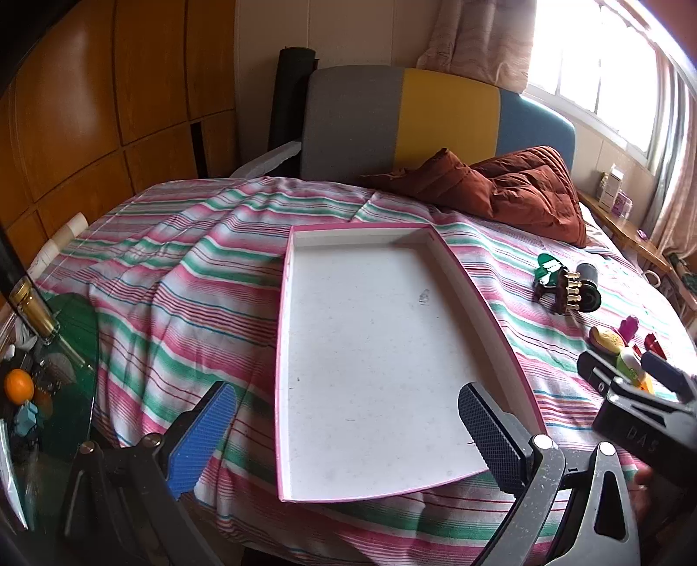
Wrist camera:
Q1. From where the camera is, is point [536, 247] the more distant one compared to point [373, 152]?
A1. No.

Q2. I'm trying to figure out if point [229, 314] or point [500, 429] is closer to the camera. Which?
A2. point [500, 429]

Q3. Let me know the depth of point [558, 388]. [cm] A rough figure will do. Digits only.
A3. 19

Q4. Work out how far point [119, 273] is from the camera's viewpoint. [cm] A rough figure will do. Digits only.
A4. 31

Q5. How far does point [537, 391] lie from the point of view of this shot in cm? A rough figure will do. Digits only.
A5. 19

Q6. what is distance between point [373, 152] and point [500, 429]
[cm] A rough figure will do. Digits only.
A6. 103

